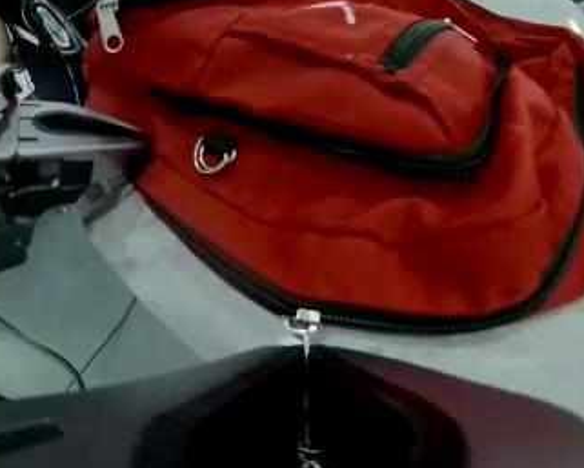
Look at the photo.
* **the bag @ 388,132 depth (from camera) (millimetres):** 124
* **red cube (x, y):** not in this picture
